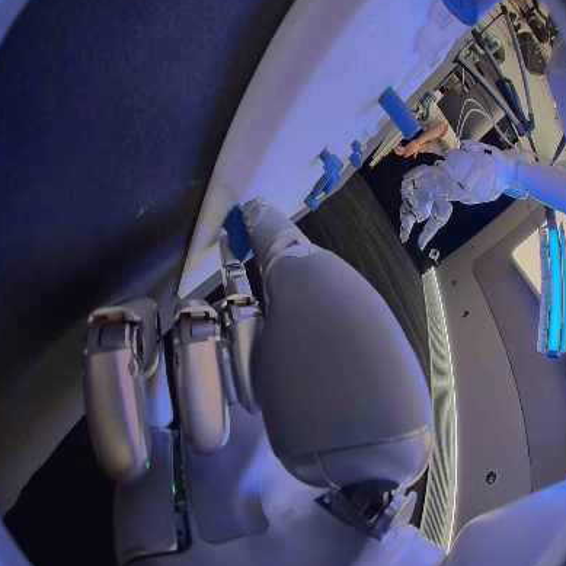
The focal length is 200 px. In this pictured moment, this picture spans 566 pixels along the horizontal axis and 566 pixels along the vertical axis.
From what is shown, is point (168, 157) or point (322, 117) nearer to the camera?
point (168, 157)

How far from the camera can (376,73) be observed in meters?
0.085

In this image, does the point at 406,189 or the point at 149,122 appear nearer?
the point at 149,122

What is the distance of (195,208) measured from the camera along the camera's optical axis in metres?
0.104

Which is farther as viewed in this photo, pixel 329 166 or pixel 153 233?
pixel 329 166

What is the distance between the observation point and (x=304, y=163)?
142 mm

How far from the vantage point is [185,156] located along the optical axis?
70 millimetres

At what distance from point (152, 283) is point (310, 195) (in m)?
0.252

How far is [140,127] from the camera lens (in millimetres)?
43

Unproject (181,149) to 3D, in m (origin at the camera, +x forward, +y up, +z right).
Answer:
(0.065, 0.042, -0.040)

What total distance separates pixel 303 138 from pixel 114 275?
118 mm

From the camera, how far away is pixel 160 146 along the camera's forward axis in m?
0.055

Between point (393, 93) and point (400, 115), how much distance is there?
1.7 cm

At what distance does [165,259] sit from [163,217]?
3.6 centimetres

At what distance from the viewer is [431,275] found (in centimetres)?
213.3

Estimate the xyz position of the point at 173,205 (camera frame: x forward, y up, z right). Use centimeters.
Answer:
(8.6, 3.1, -5.4)

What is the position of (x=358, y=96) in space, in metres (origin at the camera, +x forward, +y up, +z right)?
(0.099, 0.096, 0.049)

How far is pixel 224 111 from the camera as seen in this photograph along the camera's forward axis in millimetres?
67

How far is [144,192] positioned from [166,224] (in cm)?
2.8

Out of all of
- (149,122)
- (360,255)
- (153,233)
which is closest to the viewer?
(149,122)

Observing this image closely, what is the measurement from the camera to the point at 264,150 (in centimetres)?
8.1

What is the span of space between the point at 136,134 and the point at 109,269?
2.25 inches

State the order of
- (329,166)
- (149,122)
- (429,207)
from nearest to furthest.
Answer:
(149,122), (329,166), (429,207)
